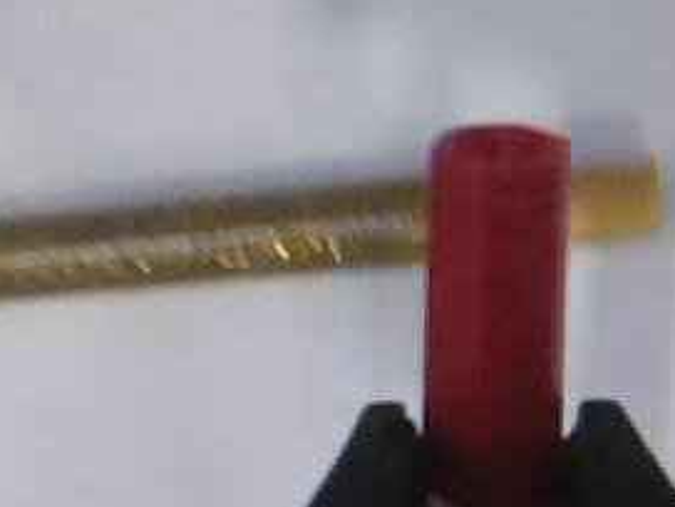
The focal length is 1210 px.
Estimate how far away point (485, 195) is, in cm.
10.1
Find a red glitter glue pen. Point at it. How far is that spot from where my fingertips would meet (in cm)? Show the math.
Where the fingertips would meet: at (485, 438), depth ≈ 12.1 cm
Red glitter glue pen: at (500, 177), depth ≈ 10.0 cm
Ahead = object depth - fingertip depth = 10.0 - 12.1 = -2.1 cm
Right of the fingertips ≈ 0.1 cm
Down from the fingertips ≈ -2.6 cm
Distance = sqrt(ahead^2 + right^2 + down^2) = sqrt((-2.1)^2 + 0.1^2 + (-2.6)^2) = 3.3 cm
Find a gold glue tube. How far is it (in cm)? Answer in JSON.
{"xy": [351, 227], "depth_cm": 19.3}
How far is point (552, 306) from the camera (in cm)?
10.4
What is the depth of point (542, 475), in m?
0.10
